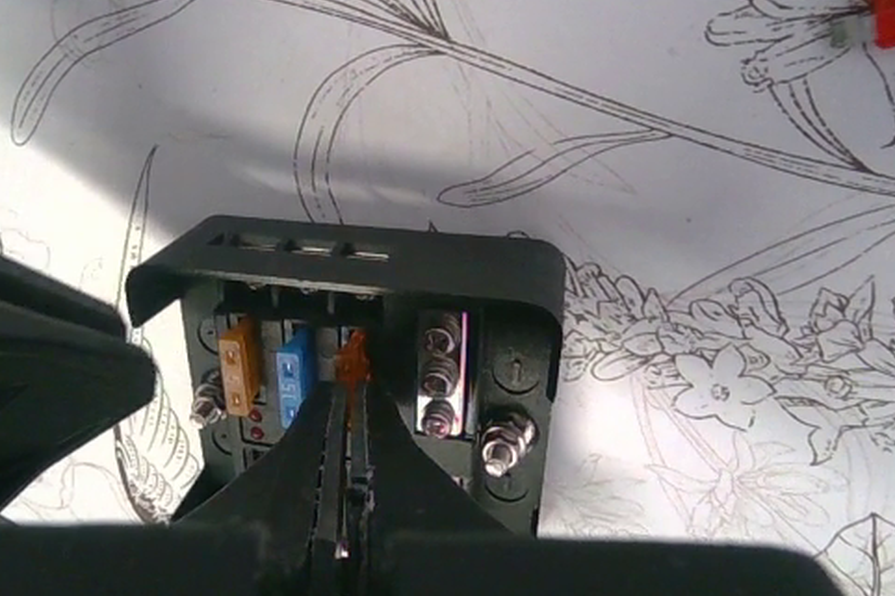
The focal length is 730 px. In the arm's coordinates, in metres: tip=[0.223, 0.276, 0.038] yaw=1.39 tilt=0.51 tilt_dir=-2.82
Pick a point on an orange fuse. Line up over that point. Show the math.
Orange fuse: at (242, 342)
Where the gripper would land: (369, 328)
Offset right in the picture ≈ -0.020 m
Offset up in the picture ≈ 0.009 m
Picture right, in the arm's axes = (cos(yaw), sin(yaw)) = (cos(1.39), sin(1.39)) = (0.180, 0.984)
Picture up, in the arm's axes = (-sin(yaw), cos(yaw)) = (-0.984, 0.180)
Move = offset right * picture right + offset up * picture up = -0.020 * (0.180, 0.984) + 0.009 * (-0.984, 0.180) = (-0.012, -0.018) m
Target = tip + move = (0.223, 0.276) + (-0.012, -0.018) = (0.211, 0.258) m
Length of the move = sqrt((-0.012)^2 + (-0.018)^2) = 0.022 m
Lined up before the move (within 0.02 m)? 0.022 >= 0.02, so no
